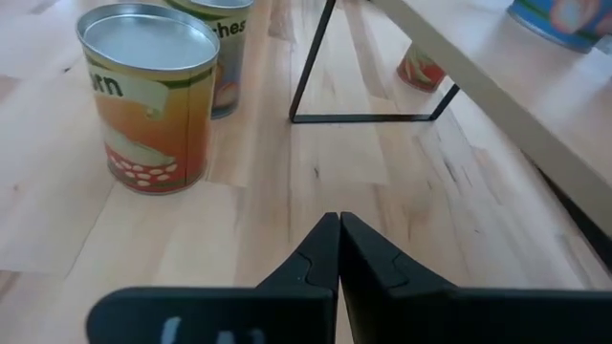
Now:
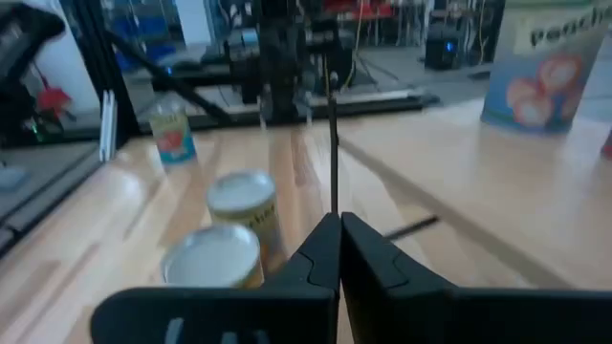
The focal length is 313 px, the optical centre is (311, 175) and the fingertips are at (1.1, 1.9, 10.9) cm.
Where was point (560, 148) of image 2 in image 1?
[579, 60]
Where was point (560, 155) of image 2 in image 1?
[577, 65]
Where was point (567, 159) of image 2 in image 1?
[582, 71]
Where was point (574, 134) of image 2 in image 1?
[593, 55]
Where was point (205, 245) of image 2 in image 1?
[147, 28]
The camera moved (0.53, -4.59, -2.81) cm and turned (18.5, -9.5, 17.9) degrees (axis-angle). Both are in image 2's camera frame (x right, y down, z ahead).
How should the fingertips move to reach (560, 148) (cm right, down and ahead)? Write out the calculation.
In image 1: (579, 60)
Lens distortion: small
With the camera's turn undone = (579, 60) rotated by (-18.5, 9.5, -17.9) degrees = (607, 69)
Shift in y = 69 − 148 = -79 px
Pixels from centre = 69 − 175 = -106 px
Depth = (focal length × move down − pixels from centre × move ahead) / shift = (313 × (-4.59) − (-106) × (-2.81)) / (-79) = (-1436.67 − 297.86) / (-79) = -1734.53 / (-79) = 22.0 cm
Right of the camera ≈ 17.8 cm
Down from the camera ≈ -1.9 cm
From the fingertips = (right, down, depth) − fingertips = (17.8, -1.9, 22.0) − (1.1, 1.9, 10.9) = (16.7, -3.8, 11.1) cm
Between the fingers? no
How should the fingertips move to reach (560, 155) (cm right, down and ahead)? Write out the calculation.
In image 1: (577, 65)
Lens distortion: small
With the camera's turn undone = (577, 65) rotated by (-18.5, 9.5, -17.9) degrees = (608, 74)
Shift in y = 74 − 155 = -81 px
Pixels from centre = 74 − 175 = -101 px
Depth = (focal length × move down − pixels from centre × move ahead) / shift = (313 × (-4.59) − (-101) × (-2.81)) / (-81) = (-1436.67 − 283.81) / (-81) = -1720.48 / (-81) = 21.2 cm
Right of the camera ≈ 17.1 cm
Down from the camera ≈ -1.4 cm
From the fingertips = (right, down, depth) − fingertips = (17.1, -1.4, 21.2) − (1.1, 1.9, 10.9) = (16.0, -3.3, 10.3) cm
Between the fingers? no
